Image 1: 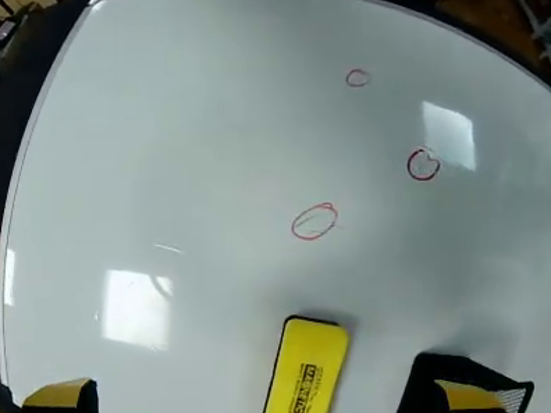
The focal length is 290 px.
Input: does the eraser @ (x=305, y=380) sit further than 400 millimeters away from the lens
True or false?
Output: false
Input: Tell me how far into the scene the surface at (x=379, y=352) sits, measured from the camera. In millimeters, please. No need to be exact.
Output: 224
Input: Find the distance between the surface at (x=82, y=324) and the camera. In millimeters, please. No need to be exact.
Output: 223
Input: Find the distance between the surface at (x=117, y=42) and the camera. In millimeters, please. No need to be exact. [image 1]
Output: 285
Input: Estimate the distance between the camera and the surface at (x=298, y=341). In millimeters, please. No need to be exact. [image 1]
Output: 202
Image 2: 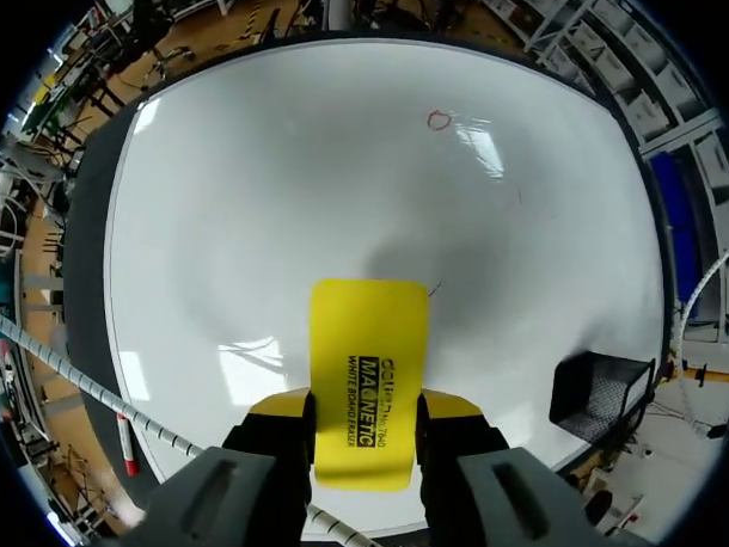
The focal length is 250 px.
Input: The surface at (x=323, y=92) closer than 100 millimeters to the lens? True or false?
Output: false
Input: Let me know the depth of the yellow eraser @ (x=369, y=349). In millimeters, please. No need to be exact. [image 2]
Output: 93
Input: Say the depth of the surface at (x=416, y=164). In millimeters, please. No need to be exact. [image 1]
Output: 258
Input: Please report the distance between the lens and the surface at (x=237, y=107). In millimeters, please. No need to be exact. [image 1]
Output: 265
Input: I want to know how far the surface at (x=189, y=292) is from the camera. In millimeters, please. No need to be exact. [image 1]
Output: 232
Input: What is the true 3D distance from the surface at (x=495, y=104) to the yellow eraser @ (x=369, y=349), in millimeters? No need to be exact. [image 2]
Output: 297
